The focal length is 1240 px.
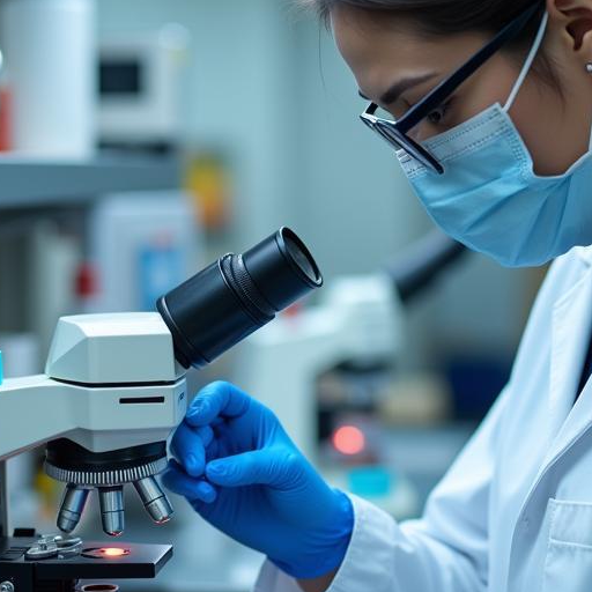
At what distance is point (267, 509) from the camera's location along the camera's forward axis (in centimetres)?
132

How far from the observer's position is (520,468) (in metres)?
1.25

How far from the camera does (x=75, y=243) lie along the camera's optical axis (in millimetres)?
2375

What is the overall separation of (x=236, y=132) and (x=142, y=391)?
4.54 m

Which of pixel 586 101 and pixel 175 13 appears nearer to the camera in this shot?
pixel 586 101

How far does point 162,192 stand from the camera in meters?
2.30

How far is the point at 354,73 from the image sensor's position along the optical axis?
115 centimetres

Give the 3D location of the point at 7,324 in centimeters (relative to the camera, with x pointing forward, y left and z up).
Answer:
(227, 52, -5)

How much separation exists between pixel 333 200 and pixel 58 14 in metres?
3.76

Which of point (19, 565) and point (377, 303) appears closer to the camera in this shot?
point (19, 565)

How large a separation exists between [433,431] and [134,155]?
1.59m

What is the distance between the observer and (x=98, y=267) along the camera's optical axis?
2348 millimetres

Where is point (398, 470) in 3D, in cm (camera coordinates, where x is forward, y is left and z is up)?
(293, -24, -41)

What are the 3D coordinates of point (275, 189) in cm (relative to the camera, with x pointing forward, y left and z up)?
(551, 9, 47)

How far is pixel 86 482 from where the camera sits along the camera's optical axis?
41.9 inches

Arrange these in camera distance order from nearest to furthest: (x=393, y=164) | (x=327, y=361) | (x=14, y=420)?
(x=14, y=420), (x=327, y=361), (x=393, y=164)

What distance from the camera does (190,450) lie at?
4.03 ft

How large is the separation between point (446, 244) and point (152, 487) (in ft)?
3.91

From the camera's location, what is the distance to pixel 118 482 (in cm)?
106

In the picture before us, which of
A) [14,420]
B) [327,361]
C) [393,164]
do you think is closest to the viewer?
[14,420]

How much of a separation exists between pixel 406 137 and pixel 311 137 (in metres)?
4.69

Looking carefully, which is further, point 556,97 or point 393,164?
point 393,164

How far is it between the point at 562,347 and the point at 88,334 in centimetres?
52
